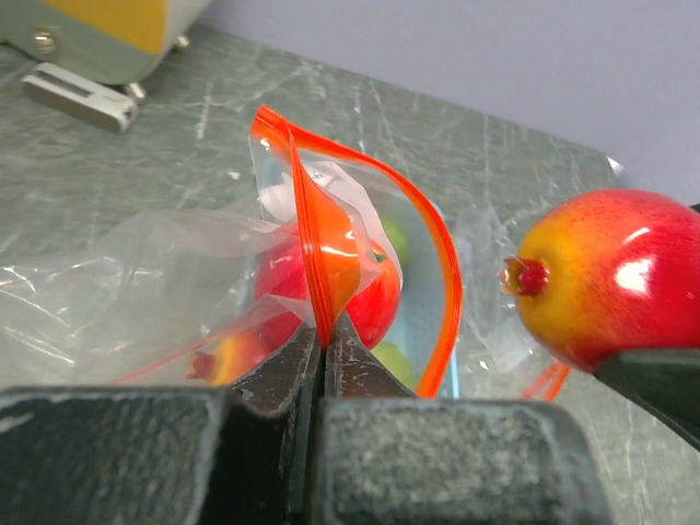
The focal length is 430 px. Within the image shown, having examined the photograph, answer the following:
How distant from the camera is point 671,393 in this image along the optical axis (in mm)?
147

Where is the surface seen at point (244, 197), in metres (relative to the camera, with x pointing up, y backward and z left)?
(0.080, -0.505, 0.123)

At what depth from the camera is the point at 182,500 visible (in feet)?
0.109

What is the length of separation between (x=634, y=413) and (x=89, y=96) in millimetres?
792

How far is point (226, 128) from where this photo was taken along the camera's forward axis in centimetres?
54.8

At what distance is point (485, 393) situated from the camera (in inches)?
19.86

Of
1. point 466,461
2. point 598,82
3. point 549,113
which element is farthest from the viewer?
point 549,113

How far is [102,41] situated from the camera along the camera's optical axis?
0.429m

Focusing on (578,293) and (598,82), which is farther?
(598,82)

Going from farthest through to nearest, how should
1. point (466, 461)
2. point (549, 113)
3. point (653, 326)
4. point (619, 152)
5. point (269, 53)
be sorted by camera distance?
point (619, 152)
point (549, 113)
point (269, 53)
point (653, 326)
point (466, 461)

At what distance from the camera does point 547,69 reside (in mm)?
728

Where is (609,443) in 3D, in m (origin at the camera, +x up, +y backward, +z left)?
(-0.228, -0.541, -0.334)

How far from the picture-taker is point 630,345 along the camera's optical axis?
14.8 centimetres

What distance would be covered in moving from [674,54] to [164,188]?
83.0cm

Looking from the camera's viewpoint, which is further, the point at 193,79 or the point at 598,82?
the point at 598,82

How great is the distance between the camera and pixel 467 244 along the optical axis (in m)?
0.616

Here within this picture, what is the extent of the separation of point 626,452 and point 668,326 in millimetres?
521

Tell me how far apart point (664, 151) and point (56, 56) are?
1.044 meters

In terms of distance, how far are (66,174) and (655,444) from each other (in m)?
0.791

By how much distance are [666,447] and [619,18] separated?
632 mm

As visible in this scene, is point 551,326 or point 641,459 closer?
point 551,326

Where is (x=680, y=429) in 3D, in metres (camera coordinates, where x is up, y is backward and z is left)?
(-0.059, -0.152, -0.120)

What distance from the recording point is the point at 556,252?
0.162 metres
